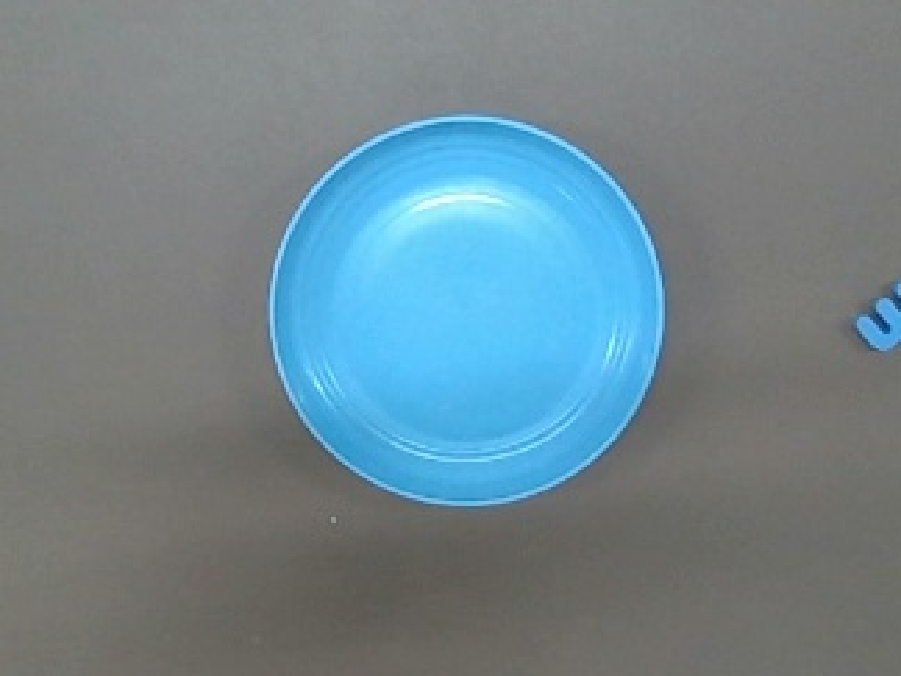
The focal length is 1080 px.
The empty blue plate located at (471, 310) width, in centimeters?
Approx. 19.7 cm

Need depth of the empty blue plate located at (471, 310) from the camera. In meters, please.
Approx. 0.557 m

